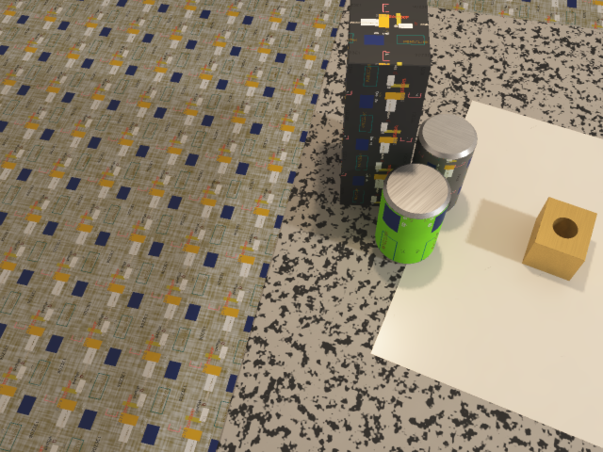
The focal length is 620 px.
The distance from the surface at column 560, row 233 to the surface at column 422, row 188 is 0.200 m.
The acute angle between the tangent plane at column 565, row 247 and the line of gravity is 89°.
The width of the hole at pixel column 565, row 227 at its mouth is 0.028 m.
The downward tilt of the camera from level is 58°.
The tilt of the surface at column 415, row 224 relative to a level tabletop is 90°.
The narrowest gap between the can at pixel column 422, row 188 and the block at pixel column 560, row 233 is 0.105 m.
